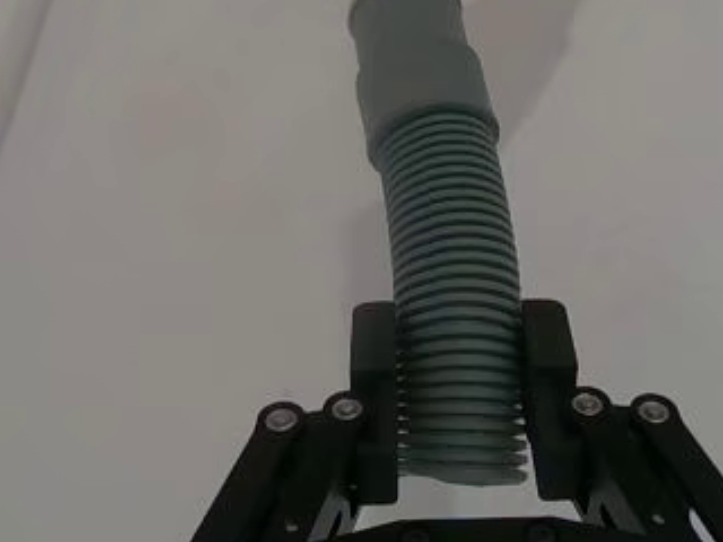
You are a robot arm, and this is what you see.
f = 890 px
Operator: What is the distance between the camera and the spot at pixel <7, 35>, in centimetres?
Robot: 35.5 centimetres
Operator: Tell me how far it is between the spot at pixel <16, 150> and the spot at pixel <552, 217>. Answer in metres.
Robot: 0.197 metres
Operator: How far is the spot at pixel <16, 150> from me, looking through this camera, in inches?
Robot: 13.0 inches
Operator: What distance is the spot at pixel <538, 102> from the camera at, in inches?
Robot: 10.7 inches
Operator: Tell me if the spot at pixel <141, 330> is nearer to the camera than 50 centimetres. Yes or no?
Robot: Yes
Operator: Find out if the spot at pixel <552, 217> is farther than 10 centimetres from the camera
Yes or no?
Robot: Yes
